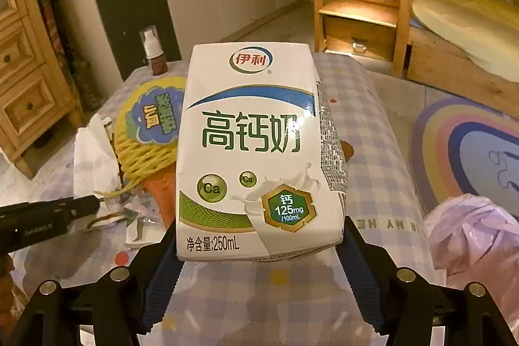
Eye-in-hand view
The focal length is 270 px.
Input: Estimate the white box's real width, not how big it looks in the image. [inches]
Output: 3 in
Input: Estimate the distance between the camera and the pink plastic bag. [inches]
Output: 15 in
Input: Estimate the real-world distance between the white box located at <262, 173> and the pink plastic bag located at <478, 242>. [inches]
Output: 21 in
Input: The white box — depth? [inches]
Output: 4 in
